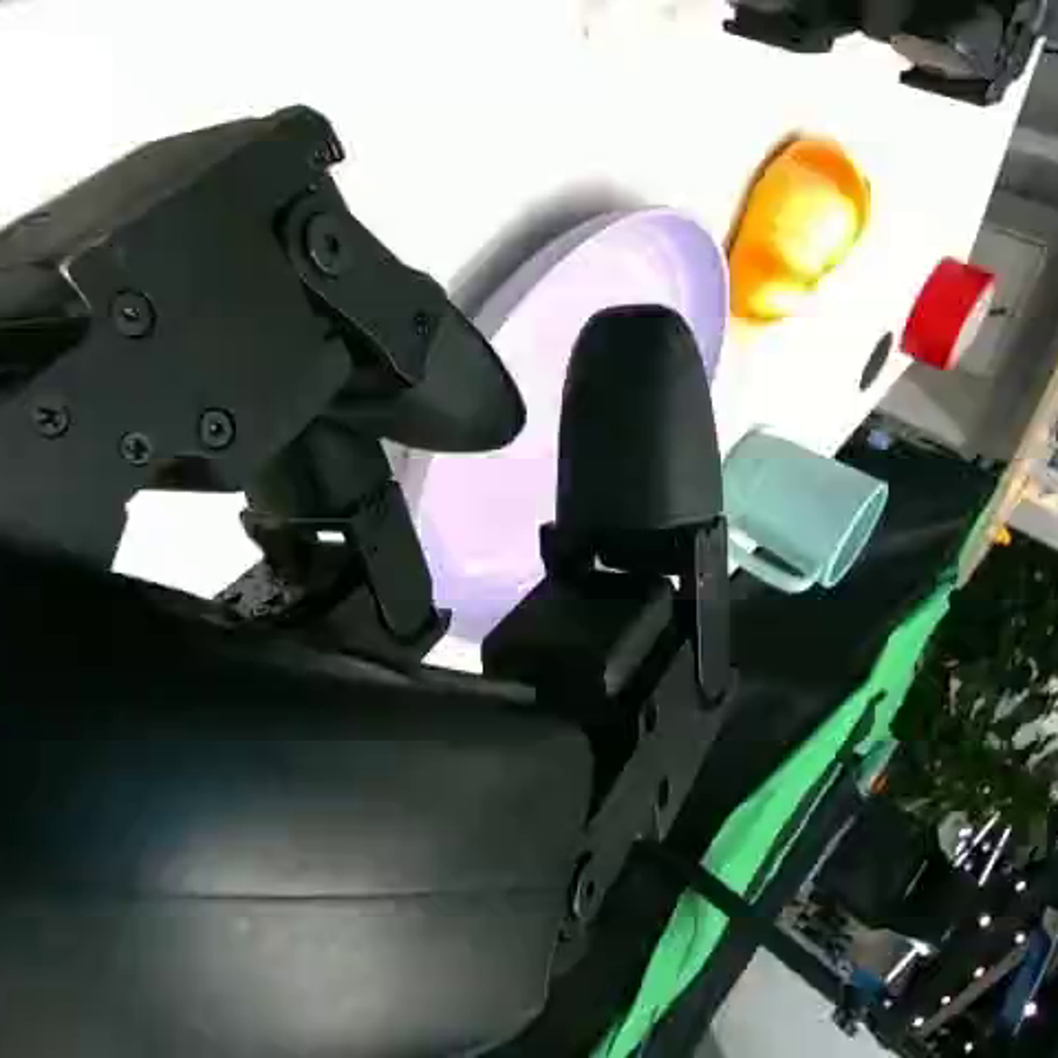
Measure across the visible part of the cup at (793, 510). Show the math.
Physical span ≈ 9.3 cm
Edges: (764, 581), (817, 455)
Span in pixels = √((817 − 764)² + (581 − 455)²) = 137 px
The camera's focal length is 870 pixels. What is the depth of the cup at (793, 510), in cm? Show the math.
Distance from the camera = focal length × physical span ÷ span in pixels = 870 × 9.3 ÷ 137 = 59.1 cm
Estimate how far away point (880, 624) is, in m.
1.079
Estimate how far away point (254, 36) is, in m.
0.189
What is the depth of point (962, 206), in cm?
74.5
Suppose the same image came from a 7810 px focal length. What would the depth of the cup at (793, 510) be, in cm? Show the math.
Distance from the camera = focal length × physical span ÷ span in pixels = 7810 × 9.3 ÷ 137 = 530.2 cm
